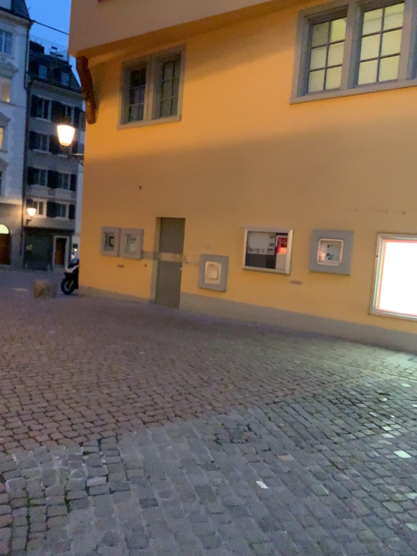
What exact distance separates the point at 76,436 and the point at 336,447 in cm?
184

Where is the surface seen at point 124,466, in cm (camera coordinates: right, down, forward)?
(-51, 118, 282)

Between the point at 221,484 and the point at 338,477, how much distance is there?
0.75m

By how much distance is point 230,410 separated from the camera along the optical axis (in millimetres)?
3936

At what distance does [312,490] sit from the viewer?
269 cm

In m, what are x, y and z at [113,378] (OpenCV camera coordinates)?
(-0.93, 1.04, 4.57)

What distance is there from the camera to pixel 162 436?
3295 mm

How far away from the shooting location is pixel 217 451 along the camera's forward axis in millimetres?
3121

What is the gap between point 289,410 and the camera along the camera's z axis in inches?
159

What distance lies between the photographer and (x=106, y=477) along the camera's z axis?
8.81ft

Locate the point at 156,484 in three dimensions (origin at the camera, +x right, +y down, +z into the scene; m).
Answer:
(-0.29, 1.21, 2.65)

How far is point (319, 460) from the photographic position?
10.2 feet

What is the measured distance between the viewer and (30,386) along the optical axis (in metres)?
4.09

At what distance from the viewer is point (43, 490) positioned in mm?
2504
